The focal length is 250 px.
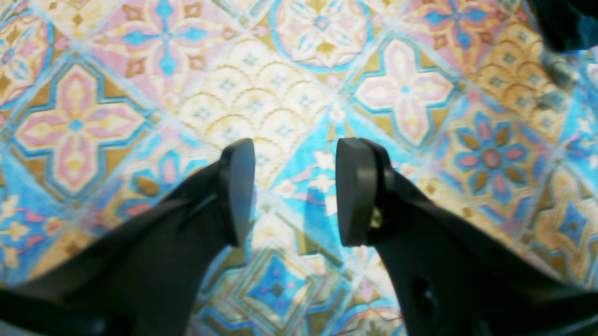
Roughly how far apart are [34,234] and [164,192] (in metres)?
0.084

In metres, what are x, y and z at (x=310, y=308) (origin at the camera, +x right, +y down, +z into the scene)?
(0.004, 0.092, 0.169)

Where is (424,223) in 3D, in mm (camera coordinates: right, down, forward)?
(33, 14, 69)

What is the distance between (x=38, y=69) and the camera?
179 mm

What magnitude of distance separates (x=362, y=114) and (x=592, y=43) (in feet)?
0.766

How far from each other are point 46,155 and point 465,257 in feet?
0.789

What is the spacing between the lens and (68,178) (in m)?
0.168

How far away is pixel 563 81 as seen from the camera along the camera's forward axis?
0.229 meters

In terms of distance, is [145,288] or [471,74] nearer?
[145,288]

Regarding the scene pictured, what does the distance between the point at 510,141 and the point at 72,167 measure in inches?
13.09

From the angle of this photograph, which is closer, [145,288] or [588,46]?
[145,288]

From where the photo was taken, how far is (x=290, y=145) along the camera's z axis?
18.8 cm

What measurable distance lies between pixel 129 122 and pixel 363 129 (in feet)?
0.559

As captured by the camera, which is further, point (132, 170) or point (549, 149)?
point (549, 149)

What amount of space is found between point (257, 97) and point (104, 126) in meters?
0.109

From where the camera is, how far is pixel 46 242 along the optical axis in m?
0.159

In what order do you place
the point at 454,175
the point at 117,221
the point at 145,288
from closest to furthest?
1. the point at 145,288
2. the point at 117,221
3. the point at 454,175

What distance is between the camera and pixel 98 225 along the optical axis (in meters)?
0.164

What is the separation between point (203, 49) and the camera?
0.640ft

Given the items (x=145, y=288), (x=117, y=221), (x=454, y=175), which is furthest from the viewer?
(x=454, y=175)

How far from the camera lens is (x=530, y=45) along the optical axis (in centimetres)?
23.2

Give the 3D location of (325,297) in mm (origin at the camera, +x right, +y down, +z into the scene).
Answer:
(15, 86, 171)

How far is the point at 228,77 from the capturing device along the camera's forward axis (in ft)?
0.632
